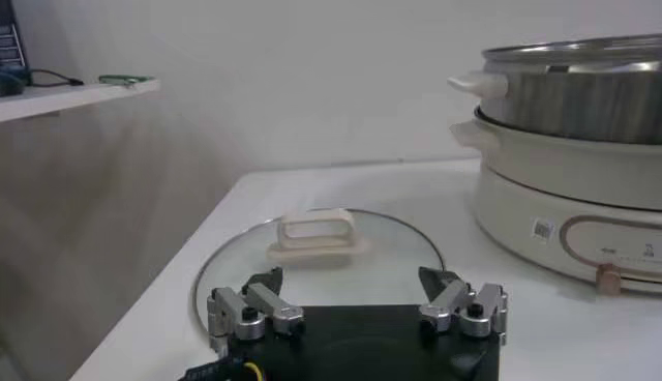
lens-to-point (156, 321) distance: 339 mm
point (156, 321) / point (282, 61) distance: 503 mm
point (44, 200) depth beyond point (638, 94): 539 mm
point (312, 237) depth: 374 mm
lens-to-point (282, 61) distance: 655 mm
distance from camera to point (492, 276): 362 mm
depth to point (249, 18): 627 mm
